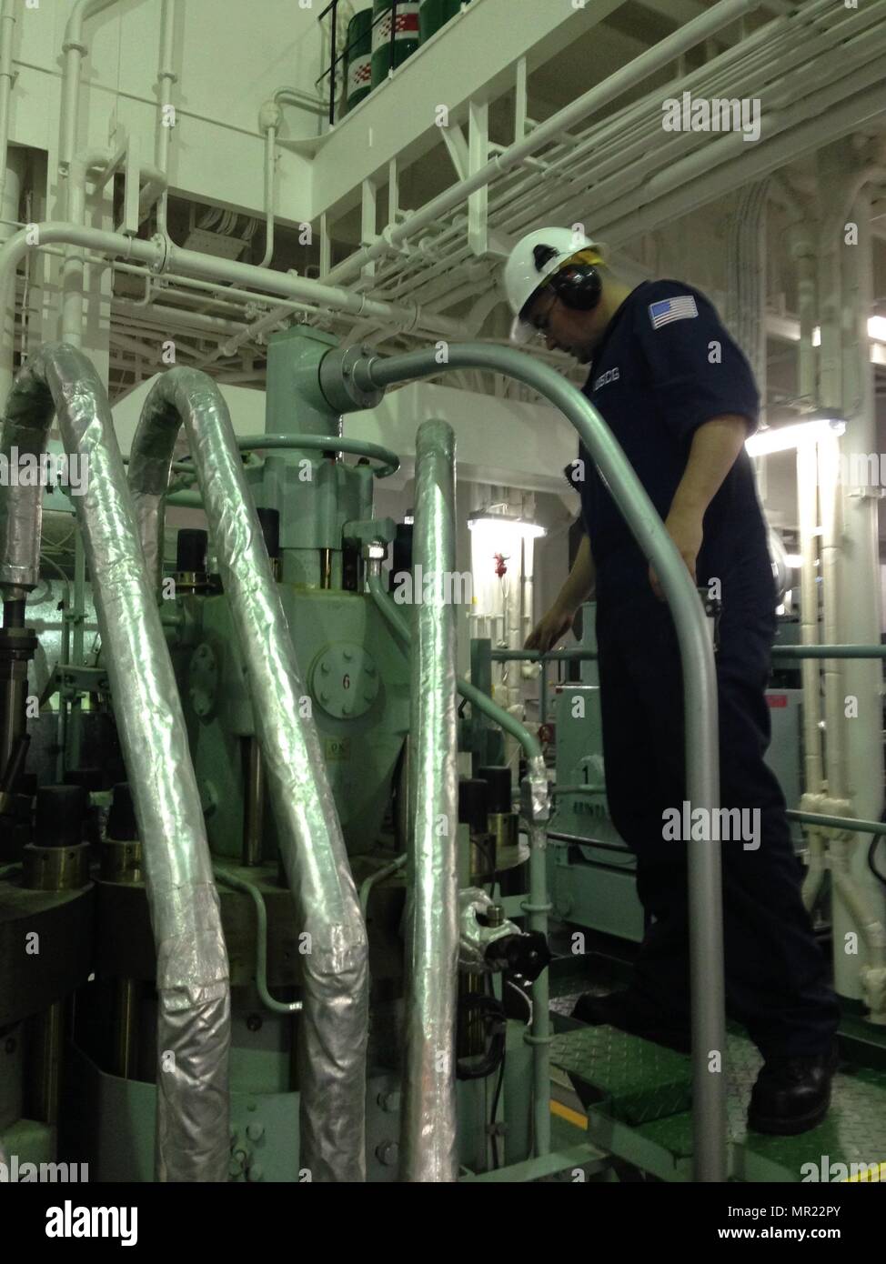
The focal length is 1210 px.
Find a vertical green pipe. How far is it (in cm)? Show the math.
Pixel: (539, 998)
Endpoints: (538, 823), (539, 1154)
Span in pixels = √((539 − 538)² + (1154 − 823)²) = 331 px
Actual span ≈ 65.7 cm
Depth = focal length × actual span / span in pixels = 1210 × 65.7 / 331 = 240.2 cm
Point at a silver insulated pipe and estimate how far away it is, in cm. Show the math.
Pixel: (281, 760)
Endpoints: (186, 368), (363, 1177)
Span in pixels = √((363 − 186)² + (1177 − 368)²) = 828 px
Actual span ≈ 113.5 cm
Depth = focal length × actual span / span in pixels = 1210 × 113.5 / 828 = 165.9 cm
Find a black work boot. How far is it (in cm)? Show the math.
Pixel: (632, 1019)
Endpoints: (578, 1000), (691, 1039)
Span in pixels = √((691 − 578)² + (1039 − 1000)²) = 120 px
Actual span ≈ 26.7 cm
Depth = focal length × actual span / span in pixels = 1210 × 26.7 / 120 = 269.2 cm
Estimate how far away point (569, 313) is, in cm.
272.5
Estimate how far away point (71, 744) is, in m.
2.919
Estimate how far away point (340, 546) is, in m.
2.411
